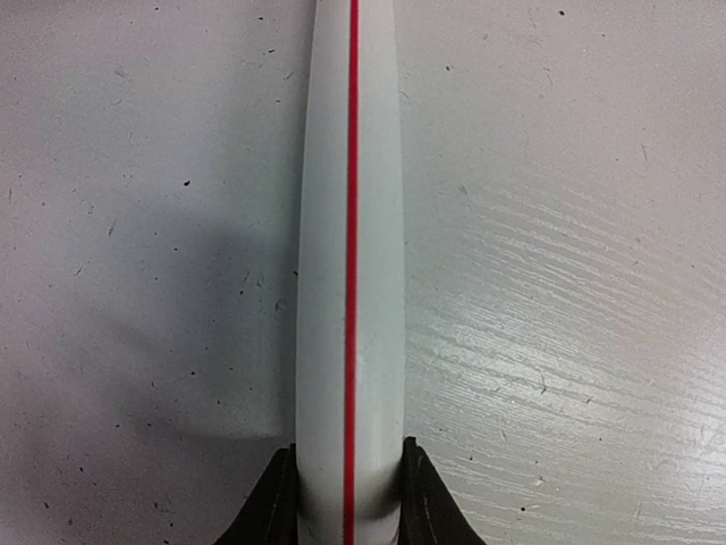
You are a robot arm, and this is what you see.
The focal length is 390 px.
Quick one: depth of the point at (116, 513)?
I'd say 3.4 in.
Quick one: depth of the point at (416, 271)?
I'd say 3.9 in.
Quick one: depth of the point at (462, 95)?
I'd say 4.3 in.
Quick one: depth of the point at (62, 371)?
I'd say 3.7 in.
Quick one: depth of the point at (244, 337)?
I'd say 3.8 in.
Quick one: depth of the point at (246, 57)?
I'd say 4.5 in.
